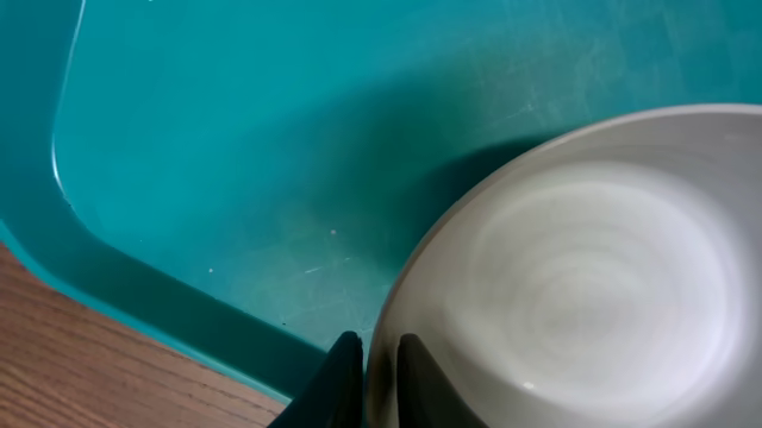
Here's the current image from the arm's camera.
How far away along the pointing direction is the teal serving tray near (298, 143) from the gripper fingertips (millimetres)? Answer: 51 mm
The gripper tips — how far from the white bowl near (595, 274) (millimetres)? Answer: 68 mm
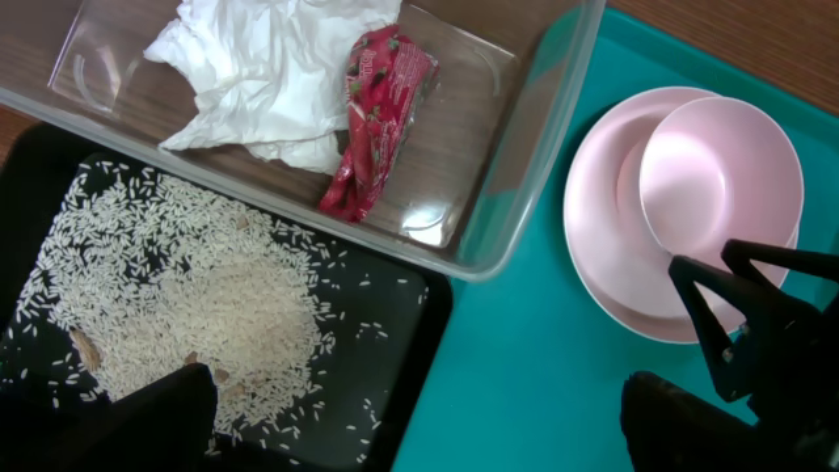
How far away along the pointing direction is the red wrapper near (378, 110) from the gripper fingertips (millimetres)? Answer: 187 mm
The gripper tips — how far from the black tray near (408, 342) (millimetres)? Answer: 211 mm
